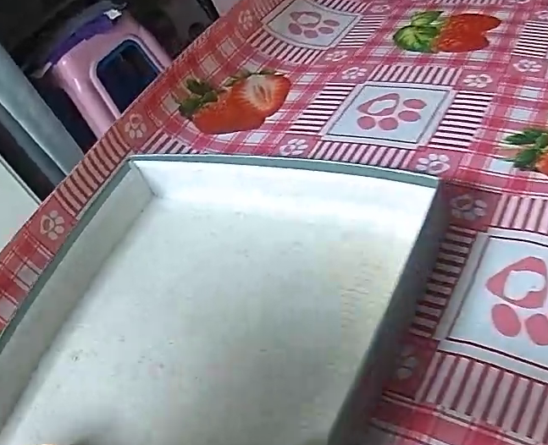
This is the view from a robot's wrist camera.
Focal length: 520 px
| the spot at pixel column 222, row 105 minus the spot at pixel column 334, row 227 depth | 5.3 inches |
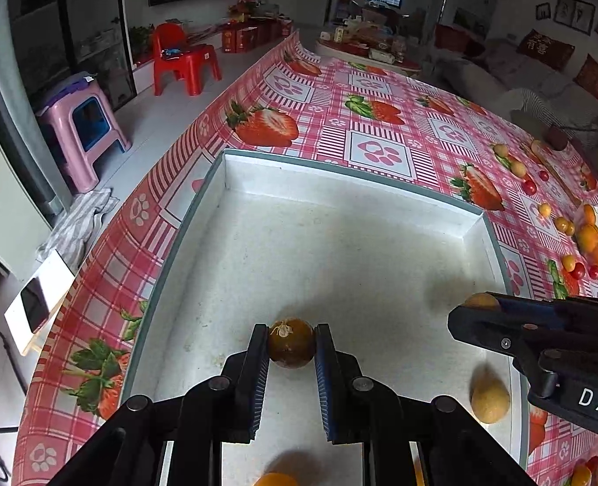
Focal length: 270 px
| the spot at pixel column 488, row 78 minus the spot at pixel column 224, row 248 depth | 51.6 inches |
